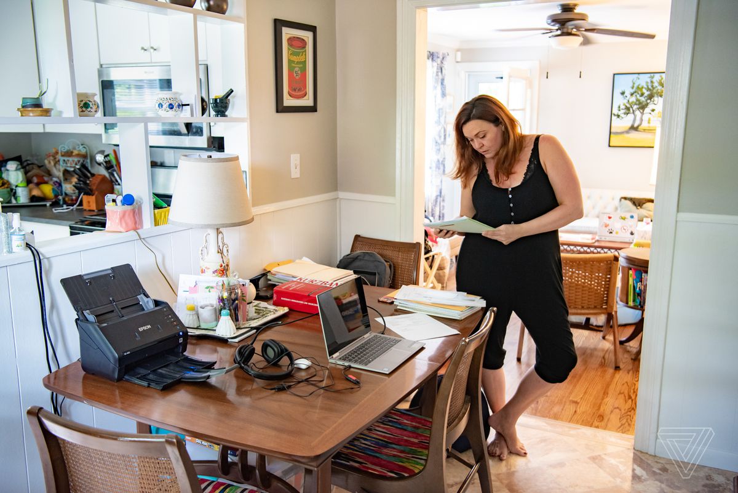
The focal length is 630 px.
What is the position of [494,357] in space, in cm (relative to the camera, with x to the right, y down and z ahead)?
(54, 48, 272)

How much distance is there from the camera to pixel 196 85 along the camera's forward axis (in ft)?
8.36

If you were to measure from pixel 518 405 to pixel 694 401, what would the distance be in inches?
30.9

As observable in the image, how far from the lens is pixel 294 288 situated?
247 cm

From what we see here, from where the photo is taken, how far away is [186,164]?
7.30ft

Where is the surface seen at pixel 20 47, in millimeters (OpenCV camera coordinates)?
(-1578, -903, 2852)

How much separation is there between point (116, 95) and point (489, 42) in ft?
18.1

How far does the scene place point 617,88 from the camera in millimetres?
7504

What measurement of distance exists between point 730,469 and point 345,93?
2.59 metres

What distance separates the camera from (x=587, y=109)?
303 inches

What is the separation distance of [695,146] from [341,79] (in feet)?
5.88

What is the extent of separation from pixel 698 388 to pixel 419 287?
132 centimetres

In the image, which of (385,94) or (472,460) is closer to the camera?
(472,460)

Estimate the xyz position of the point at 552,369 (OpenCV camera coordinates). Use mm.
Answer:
(757, 507, 2596)

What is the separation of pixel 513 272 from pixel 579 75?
19.4 feet

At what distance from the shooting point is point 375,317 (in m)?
2.35

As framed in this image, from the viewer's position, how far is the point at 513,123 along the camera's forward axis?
2.47 meters

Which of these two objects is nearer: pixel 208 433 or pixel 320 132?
pixel 208 433

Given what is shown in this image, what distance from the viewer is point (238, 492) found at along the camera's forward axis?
170 cm

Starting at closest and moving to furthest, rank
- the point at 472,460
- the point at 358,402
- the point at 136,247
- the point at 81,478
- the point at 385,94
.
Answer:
the point at 81,478, the point at 358,402, the point at 136,247, the point at 472,460, the point at 385,94

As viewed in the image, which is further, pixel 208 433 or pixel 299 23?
pixel 299 23

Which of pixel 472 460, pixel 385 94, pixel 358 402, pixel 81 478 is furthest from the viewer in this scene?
pixel 385 94

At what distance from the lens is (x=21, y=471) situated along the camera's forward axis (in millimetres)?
2025
